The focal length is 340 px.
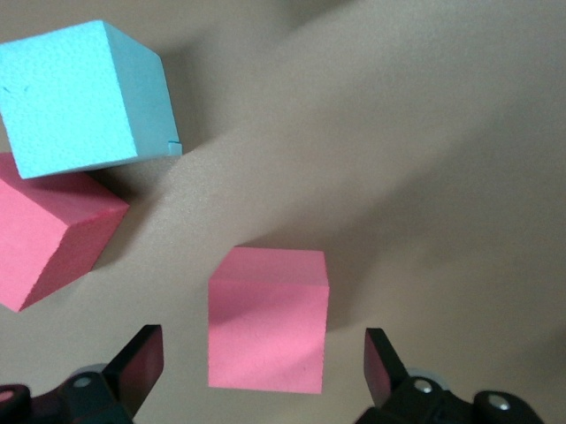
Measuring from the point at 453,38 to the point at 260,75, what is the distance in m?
0.112

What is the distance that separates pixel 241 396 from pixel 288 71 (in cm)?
22.5

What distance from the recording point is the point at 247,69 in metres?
0.203

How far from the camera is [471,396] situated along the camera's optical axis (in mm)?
238

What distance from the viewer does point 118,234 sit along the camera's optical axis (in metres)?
0.228

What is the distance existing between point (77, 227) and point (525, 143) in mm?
257

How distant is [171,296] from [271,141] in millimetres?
125

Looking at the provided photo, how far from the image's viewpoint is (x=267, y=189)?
217mm

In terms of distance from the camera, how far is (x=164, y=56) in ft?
0.672

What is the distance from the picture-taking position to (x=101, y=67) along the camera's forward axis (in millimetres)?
149

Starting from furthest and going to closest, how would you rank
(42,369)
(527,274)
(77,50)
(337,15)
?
(42,369), (527,274), (337,15), (77,50)

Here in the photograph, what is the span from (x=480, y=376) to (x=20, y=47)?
32.3cm

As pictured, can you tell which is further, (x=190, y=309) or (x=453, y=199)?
(x=190, y=309)

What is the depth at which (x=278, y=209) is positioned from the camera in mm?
219

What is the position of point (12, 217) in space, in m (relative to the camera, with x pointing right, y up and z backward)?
(-0.134, -0.001, -0.167)

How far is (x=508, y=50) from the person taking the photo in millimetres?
193

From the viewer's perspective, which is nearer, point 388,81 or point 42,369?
point 388,81

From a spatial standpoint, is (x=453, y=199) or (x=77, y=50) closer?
(x=77, y=50)

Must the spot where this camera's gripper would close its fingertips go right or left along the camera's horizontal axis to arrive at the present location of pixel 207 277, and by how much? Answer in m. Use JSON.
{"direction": "left", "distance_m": 0.043}

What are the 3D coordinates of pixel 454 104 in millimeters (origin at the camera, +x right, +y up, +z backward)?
(99, 66, -201)

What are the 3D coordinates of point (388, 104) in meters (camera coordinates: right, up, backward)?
(0.061, 0.066, -0.203)

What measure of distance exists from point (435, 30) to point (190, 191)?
0.174 metres

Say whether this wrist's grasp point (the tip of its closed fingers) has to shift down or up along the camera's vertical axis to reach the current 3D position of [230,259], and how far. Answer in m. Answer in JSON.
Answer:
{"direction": "up", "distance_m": 0.037}

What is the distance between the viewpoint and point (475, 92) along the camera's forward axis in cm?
19.9

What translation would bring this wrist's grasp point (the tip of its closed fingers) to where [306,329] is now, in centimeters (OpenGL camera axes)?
(2.1, 0.6, -0.6)

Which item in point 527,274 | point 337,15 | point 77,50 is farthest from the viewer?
point 527,274

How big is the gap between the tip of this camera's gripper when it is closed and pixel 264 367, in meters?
0.019
